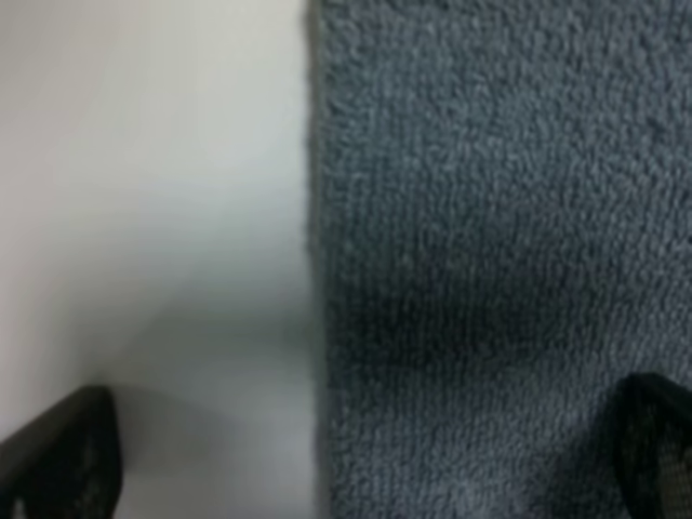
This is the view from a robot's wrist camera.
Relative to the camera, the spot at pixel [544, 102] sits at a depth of 0.099 m.
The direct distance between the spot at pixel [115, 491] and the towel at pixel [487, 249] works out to 0.080 m.
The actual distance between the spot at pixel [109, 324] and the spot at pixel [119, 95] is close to 0.038 m.
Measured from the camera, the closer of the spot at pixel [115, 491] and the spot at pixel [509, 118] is the spot at pixel [509, 118].
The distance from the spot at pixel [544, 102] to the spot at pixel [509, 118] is 0.005 m.
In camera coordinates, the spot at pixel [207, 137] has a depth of 0.099 m.
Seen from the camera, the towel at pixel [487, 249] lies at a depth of 0.106 m.
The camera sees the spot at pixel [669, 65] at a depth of 0.098 m.
